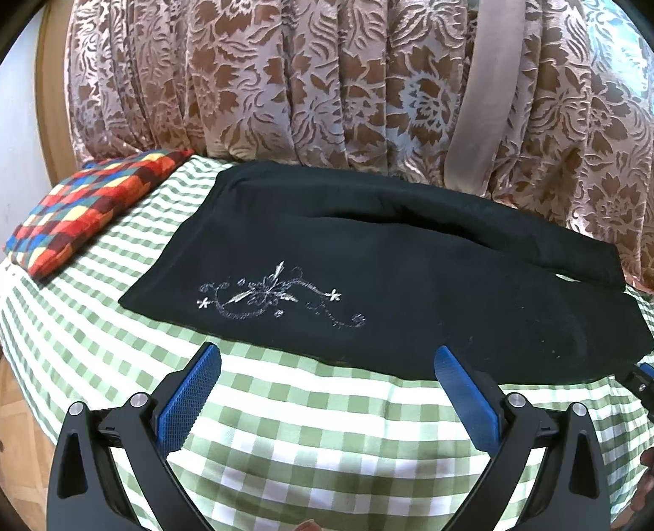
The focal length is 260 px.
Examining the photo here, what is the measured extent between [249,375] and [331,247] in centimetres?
15.7

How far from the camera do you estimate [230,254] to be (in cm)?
27.2

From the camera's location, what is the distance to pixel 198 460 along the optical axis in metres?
0.122

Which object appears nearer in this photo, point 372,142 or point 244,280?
point 244,280

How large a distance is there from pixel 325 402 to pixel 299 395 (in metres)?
0.019

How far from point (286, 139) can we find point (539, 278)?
0.491 m

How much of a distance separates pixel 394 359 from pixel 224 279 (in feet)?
0.569

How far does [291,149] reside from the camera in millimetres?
480

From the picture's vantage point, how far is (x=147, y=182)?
39.4cm

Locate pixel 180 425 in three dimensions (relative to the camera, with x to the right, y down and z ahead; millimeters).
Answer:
(-50, 54, 66)

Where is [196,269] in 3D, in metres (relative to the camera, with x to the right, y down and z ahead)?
(-0.140, 0.004, 0.256)

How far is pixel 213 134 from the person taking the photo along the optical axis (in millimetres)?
466

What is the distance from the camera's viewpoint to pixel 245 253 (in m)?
0.272

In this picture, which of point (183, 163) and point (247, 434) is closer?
point (247, 434)

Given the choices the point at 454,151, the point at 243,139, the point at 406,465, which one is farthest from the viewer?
the point at 243,139

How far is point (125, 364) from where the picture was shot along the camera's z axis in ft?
0.552

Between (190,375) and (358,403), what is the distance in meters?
0.124

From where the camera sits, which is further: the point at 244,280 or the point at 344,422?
the point at 244,280

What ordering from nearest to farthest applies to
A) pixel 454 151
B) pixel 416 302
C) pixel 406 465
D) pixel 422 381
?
pixel 406 465 → pixel 422 381 → pixel 416 302 → pixel 454 151

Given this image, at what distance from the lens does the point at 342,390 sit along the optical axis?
0.566ft

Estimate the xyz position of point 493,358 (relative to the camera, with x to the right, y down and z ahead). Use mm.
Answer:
(147, 81, 186)

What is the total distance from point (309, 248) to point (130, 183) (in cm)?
37.2

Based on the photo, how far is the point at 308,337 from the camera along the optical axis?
0.199 metres
